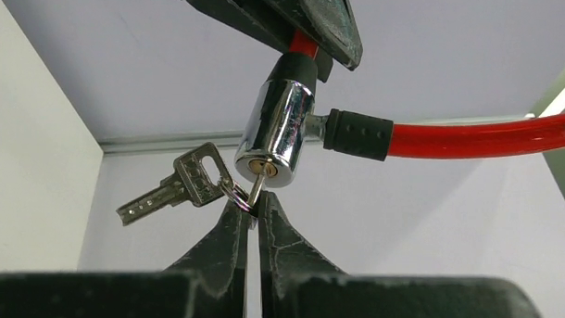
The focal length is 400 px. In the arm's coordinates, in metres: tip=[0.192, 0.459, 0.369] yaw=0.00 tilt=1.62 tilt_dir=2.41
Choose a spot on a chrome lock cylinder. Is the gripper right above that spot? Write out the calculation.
Chrome lock cylinder: at (276, 133)
Spot straight below the gripper: left of the image
Gap right in the image ≈ -0.024 m, ignoring height (the point only appears right of the landing spot because of the viewpoint)
Gap up in the image ≈ 0.005 m
Image right, in the arm's axes = (cos(yaw), sin(yaw)) = (cos(0.00), sin(0.00)) = (1.000, 0.000)
Image up, in the arm's axes = (-sin(yaw), cos(yaw)) = (0.000, 1.000)
Move = gap right * image right + gap up * image up = -0.024 * (1.000, 0.000) + 0.005 * (0.000, 1.000) = (-0.024, 0.005) m
Goal = tip + move = (0.192, 0.459) + (-0.024, 0.005) = (0.168, 0.464) m
Length of the move = sqrt((-0.024)^2 + 0.005^2) = 0.025 m
Lined up (within 0.02 m)? 0.025 >= 0.02, so no
